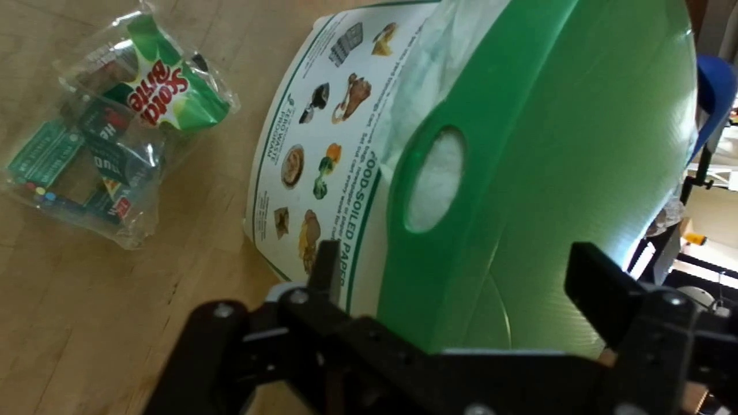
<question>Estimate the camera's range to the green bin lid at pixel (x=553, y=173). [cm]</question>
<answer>about 17.7 centimeters</answer>
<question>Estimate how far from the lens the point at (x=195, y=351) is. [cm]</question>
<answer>about 9.3 centimeters</answer>
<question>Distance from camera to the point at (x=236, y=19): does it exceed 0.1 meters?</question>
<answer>yes</answer>
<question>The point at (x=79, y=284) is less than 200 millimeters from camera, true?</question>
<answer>no</answer>
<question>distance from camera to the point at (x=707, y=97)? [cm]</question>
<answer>about 45.9 centimeters</answer>
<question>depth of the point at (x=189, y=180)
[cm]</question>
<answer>about 29.8 centimeters</answer>
